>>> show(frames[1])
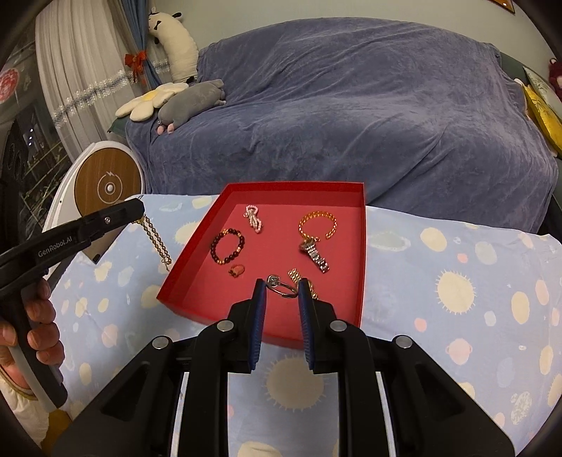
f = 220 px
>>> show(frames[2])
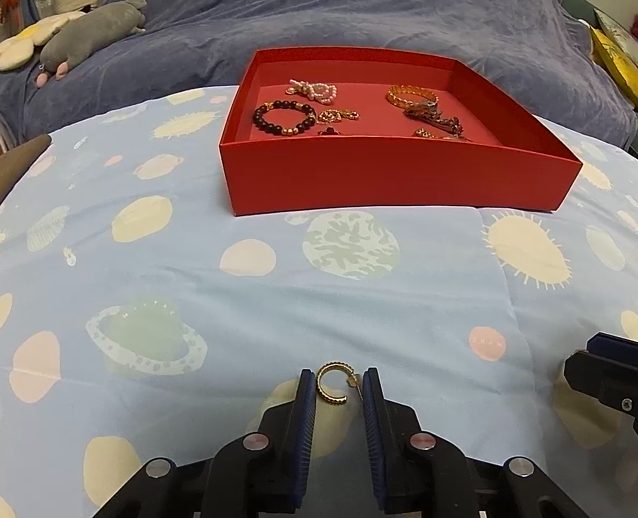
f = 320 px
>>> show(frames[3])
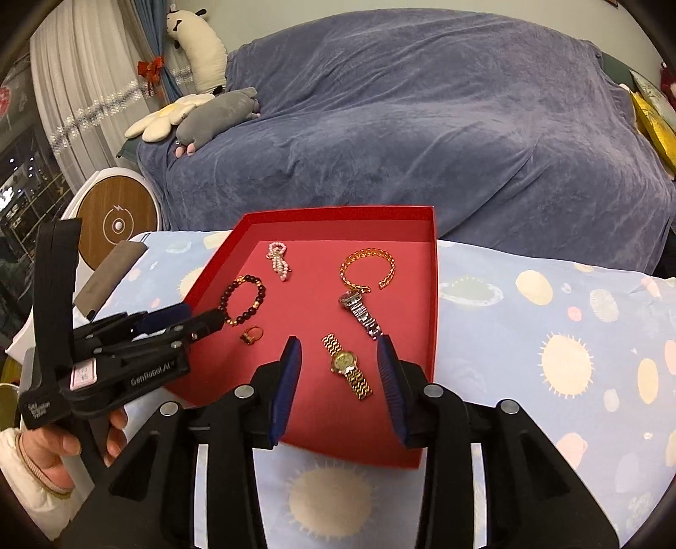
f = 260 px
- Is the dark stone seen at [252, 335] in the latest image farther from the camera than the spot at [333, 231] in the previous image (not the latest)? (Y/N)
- Y
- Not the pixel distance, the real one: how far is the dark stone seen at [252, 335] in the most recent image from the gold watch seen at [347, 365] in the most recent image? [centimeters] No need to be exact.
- 11 cm
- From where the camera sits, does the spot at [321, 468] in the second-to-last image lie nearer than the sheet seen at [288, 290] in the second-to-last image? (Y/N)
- Y
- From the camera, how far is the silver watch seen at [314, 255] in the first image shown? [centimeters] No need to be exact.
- 28 cm
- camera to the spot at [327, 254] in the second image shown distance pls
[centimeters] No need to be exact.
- 17 cm
